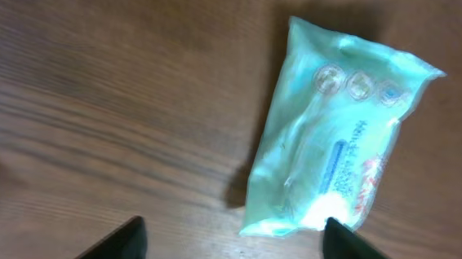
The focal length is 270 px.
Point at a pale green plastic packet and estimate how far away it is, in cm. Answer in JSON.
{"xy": [353, 82], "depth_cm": 12.9}
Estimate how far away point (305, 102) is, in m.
0.136
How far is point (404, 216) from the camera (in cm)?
21.8
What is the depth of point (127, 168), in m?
0.144
